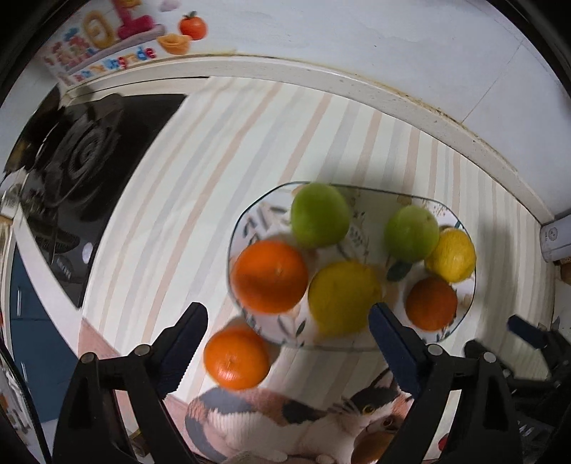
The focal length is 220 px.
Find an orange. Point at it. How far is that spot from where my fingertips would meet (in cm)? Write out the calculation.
Where the fingertips would meet: at (286, 300), depth ≈ 13.1 cm
Orange: at (268, 274), depth ≈ 16.1 cm
Forward = object depth - fingertip depth = 16.1 - 13.1 = 3.0 cm
Right of the fingertips ≈ -1.4 cm
Down from the fingertips ≈ -1.1 cm
Total distance = √(forward² + right² + down²) = √(3.0² + (-1.4)² + (-1.1)²) = 3.5 cm
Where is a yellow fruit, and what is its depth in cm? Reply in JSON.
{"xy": [343, 290], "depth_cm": 15.1}
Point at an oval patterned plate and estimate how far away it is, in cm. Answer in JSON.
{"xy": [266, 220], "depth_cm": 21.5}
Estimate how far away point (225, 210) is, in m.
0.24
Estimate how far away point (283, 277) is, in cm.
16.3
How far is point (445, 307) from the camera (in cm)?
15.0
